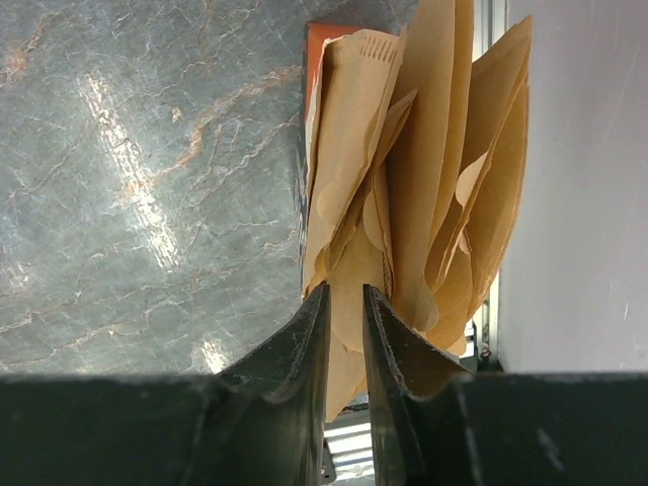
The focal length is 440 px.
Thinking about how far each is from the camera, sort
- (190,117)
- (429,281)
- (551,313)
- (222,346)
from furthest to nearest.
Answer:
(222,346) > (551,313) > (190,117) > (429,281)

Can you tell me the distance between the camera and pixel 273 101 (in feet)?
0.984

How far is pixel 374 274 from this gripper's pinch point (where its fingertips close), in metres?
0.013

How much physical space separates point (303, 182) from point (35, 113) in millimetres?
181

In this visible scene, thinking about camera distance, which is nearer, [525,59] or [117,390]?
[117,390]

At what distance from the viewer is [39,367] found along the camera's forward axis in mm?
406

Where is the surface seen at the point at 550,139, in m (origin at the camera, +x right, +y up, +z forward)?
(0.153, 0.070, 0.285)

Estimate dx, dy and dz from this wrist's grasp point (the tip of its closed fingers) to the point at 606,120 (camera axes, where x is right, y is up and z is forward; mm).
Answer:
(145, 84, 76)

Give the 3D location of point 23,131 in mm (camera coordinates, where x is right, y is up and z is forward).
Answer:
(-200, 75, 302)

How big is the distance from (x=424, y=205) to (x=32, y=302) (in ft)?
1.186

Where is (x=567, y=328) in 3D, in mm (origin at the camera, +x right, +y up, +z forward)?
(182, -64, 314)

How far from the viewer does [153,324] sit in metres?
0.389

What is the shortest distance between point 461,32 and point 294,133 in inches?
7.53

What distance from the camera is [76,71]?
28.5 cm

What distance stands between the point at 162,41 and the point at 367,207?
8.31 inches

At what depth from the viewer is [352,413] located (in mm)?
466

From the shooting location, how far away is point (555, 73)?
0.863ft

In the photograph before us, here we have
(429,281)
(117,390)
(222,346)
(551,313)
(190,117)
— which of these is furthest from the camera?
(222,346)

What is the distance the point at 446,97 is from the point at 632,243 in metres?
0.164

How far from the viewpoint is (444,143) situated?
5.06 inches

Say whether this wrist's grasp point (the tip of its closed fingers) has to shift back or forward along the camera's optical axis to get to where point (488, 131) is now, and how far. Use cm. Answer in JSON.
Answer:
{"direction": "back", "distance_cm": 2.2}

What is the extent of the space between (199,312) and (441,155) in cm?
30.5

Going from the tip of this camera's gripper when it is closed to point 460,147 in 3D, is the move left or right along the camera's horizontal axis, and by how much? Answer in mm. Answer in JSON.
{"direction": "right", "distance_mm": 33}

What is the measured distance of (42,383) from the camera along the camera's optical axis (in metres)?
0.035

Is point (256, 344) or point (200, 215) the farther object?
point (256, 344)

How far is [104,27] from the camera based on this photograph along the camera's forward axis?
274mm

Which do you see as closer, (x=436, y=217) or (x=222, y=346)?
(x=436, y=217)
